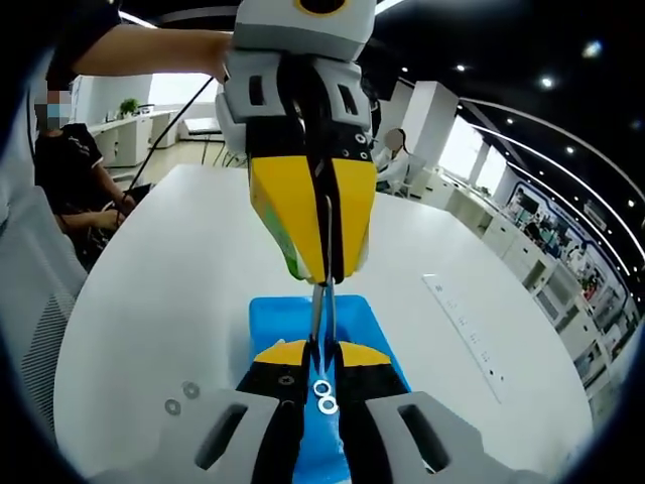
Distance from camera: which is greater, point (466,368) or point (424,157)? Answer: Point (424,157)
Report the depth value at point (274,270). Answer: ~296 mm
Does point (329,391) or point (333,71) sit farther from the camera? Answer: Point (329,391)
